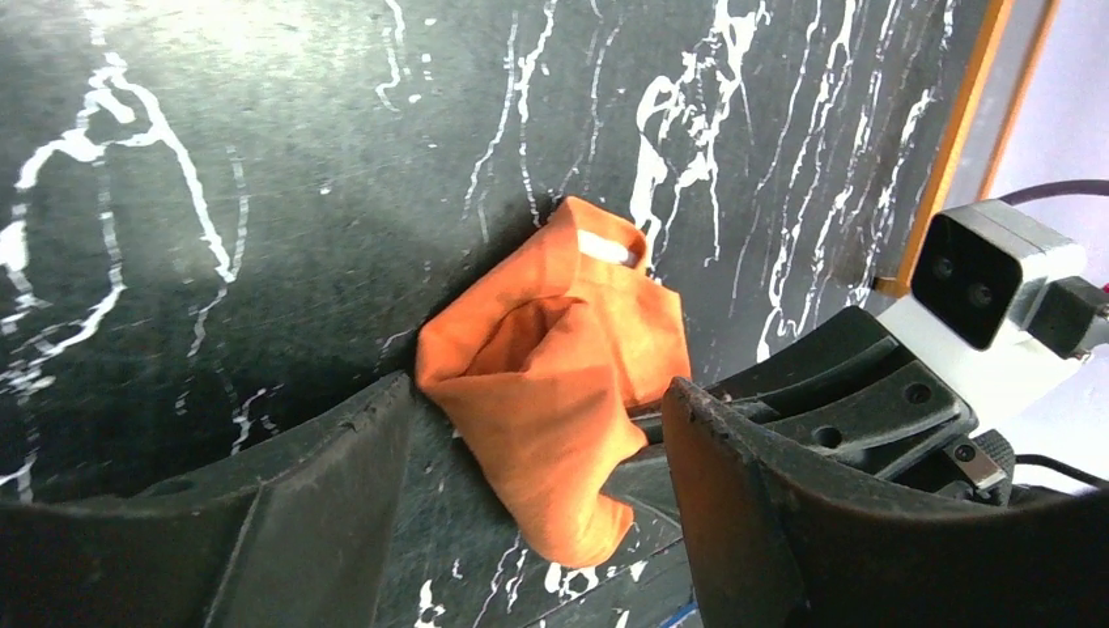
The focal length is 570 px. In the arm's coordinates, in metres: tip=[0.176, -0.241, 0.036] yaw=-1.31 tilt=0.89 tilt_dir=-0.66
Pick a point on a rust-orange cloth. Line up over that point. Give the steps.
Rust-orange cloth: pixel (552, 349)
Going straight down, the gripper lands at: (535, 386)
Error right in the picture ≈ 0.005 m
Error up in the picture ≈ 0.009 m
Picture right, in the arm's axes = (cos(yaw), sin(yaw)) = (cos(-1.31), sin(-1.31)) = (0.258, -0.966)
Picture up, in the arm's axes = (-sin(yaw), cos(yaw)) = (0.966, 0.258)
Move = error right × picture right + error up × picture up = 0.005 × (0.258, -0.966) + 0.009 × (0.966, 0.258) = (0.010, -0.003) m
New position = tip + move = (0.176, -0.241) + (0.010, -0.003) = (0.186, -0.244) m
Distance to move = √(0.010² + (-0.003)²) = 0.010 m
Lined up already (within 0.02 m)? 0.010 < 0.02, so yes
